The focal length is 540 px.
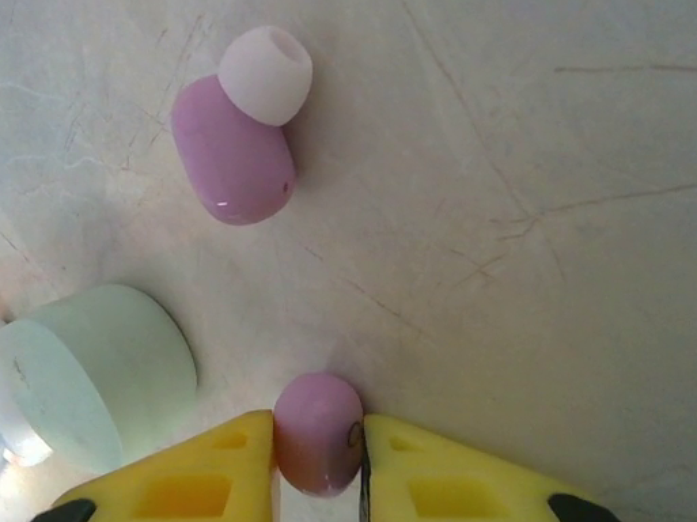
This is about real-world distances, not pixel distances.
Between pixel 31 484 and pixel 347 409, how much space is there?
283mm

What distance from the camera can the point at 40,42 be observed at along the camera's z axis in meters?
0.108

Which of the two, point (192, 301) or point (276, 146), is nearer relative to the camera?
point (276, 146)

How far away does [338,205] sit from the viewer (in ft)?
0.258

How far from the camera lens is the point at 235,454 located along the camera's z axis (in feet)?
0.243

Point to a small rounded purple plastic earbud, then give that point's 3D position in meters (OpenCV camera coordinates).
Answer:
[318, 430], at (-0.005, 0.027, 0.085)

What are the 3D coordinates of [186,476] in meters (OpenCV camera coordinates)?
(-0.021, 0.028, 0.069)

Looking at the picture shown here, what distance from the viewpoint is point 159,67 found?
3.50 inches

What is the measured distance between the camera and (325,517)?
0.382 feet

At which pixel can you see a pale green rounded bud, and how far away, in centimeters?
[108, 369], 10.3 centimeters

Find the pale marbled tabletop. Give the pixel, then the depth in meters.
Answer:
(537, 117), 0.058 meters

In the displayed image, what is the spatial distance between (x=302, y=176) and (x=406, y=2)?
0.097 feet

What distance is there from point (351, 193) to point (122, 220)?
0.065 metres

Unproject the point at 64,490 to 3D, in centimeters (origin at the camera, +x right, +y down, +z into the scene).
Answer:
(-13.4, 10.8, 24.6)

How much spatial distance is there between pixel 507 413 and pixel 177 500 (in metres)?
0.047

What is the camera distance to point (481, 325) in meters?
0.073

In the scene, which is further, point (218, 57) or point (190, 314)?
point (190, 314)

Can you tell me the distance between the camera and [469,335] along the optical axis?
2.95 inches

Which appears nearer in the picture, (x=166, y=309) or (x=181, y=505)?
(x=181, y=505)

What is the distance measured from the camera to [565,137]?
57mm
